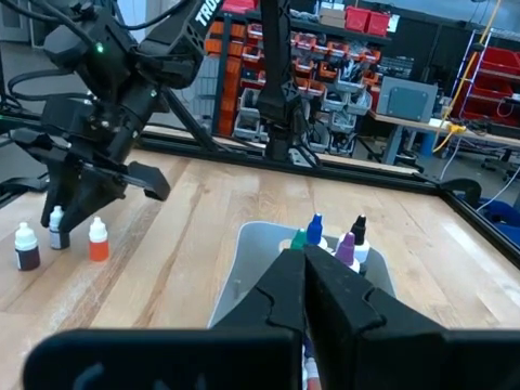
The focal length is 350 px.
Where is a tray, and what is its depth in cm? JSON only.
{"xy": [262, 234], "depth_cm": 33.8}
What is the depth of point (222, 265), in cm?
40.7
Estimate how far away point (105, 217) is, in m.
0.458
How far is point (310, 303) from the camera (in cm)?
9.0
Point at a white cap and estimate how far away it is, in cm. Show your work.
Pixel: (26, 239)
Endpoints: (26, 223), (26, 250)
Size in pixels = 250 - 223 = 27 px
Actual size: about 2.6 cm
Distance = focal length * actual size / size in pixels = 350 * 2.6 / 27 = 33.7 cm
